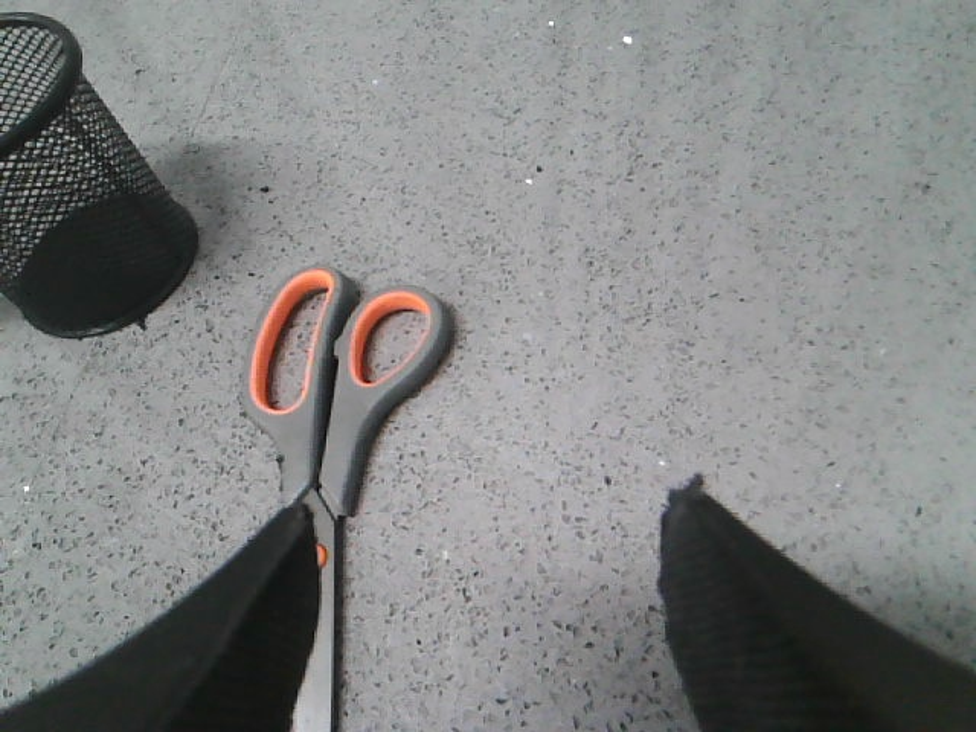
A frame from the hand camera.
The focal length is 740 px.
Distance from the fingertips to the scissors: 162 millimeters.
